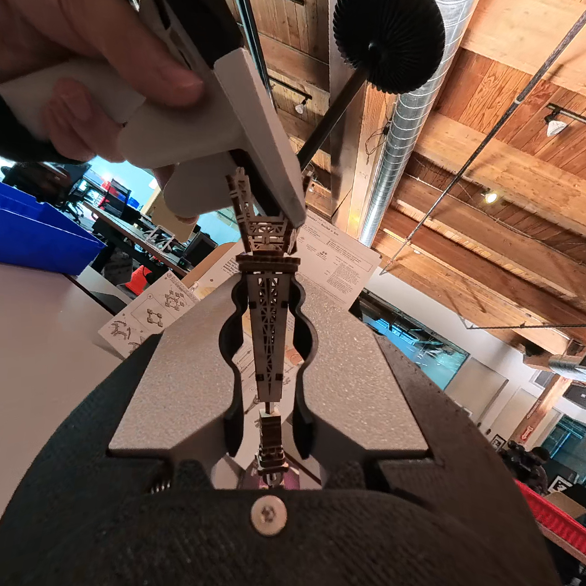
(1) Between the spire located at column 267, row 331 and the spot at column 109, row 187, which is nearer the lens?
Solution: Comparing how far the spot at column 109, row 187 and the spire located at column 267, row 331 are from the camera, the nearer is the spire located at column 267, row 331.
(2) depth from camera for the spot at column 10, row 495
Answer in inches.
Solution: From the lens, the spot at column 10, row 495 is about 8.3 inches away.
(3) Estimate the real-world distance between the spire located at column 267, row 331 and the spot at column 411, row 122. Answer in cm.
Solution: Measured in 3D, the distance from the spire located at column 267, row 331 to the spot at column 411, row 122 is 286.9 centimeters.
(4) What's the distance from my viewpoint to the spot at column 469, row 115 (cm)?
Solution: The estimated depth of the spot at column 469, row 115 from the camera is 319.8 centimeters.
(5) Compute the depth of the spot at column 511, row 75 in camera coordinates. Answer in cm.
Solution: The spot at column 511, row 75 appears at a camera distance of 265.8 centimeters.
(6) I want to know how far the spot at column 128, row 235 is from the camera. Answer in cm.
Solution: Measured from the camera, the spot at column 128, row 235 is 202.3 centimeters away.
